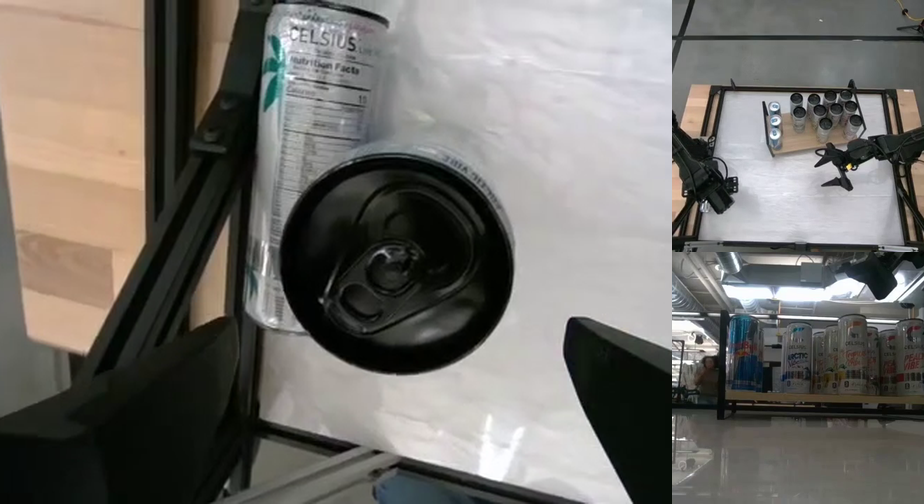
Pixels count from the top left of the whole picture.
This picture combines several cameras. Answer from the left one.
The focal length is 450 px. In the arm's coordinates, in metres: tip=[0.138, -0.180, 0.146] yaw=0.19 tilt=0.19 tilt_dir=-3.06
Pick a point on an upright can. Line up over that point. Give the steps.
Upright can: at (394, 260)
Spot straight below the gripper: (398, 330)
Gap right in the image ≈ -0.002 m
Gap up in the image ≈ 0.019 m
Image right, in the arm's axes = (cos(yaw), sin(yaw)) = (cos(0.19), sin(0.19)) = (0.982, 0.189)
Image up, in the arm's axes = (-sin(yaw), cos(yaw)) = (-0.189, 0.982)
Move = gap right × image right + gap up × image up = -0.002 × (0.982, 0.189) + 0.019 × (-0.189, 0.982) = (-0.006, 0.018) m
Target = tip + move = (0.138, -0.180) + (-0.006, 0.018) = (0.132, -0.162) m
Length of the move = √((-0.006)² + 0.018²) = 0.019 m
Lined up before moving (within 0.02 m)? 0.019 < 0.02, so yes
